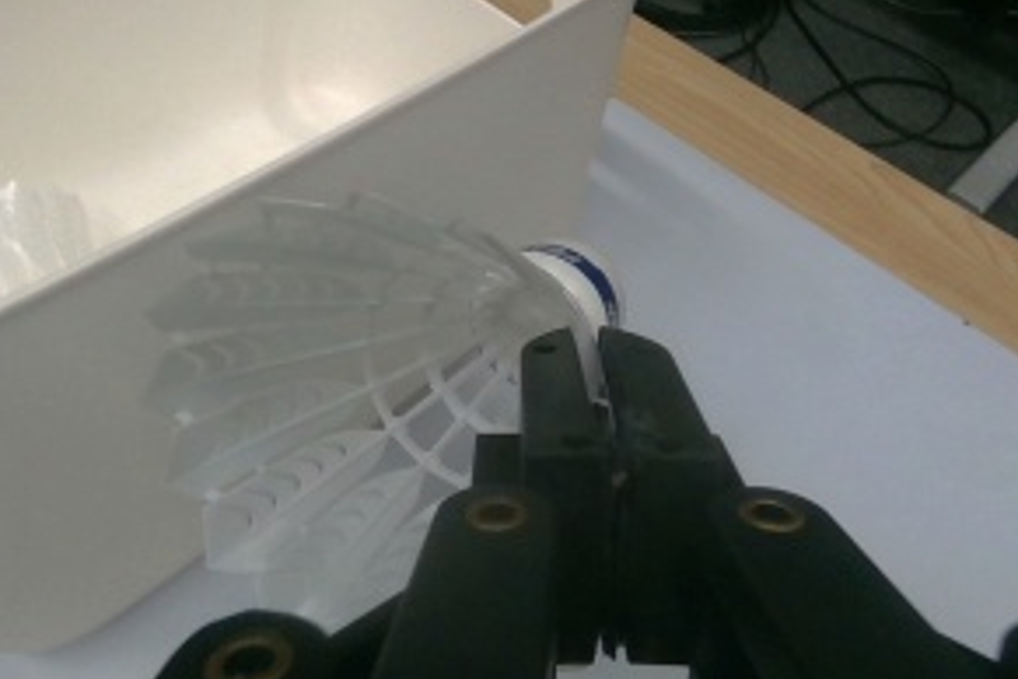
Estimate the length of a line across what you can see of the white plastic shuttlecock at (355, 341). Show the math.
Real size: about 7.7 cm
Edge pixels: (208, 526), (448, 225)
Size in pixels = sqrt((448 - 208)^2 + (526 - 225)^2) = 385 px
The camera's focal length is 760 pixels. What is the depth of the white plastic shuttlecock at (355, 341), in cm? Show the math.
Distance from the camera = focal length * real size / size in pixels = 760 * 7.7 / 385 = 15.2 cm
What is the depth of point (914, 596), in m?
0.26
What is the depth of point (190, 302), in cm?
14.2
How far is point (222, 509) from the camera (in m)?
0.15
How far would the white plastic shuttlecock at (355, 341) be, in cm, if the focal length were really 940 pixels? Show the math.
Distance from the camera = focal length * real size / size in pixels = 940 * 7.7 / 385 = 18.8 cm
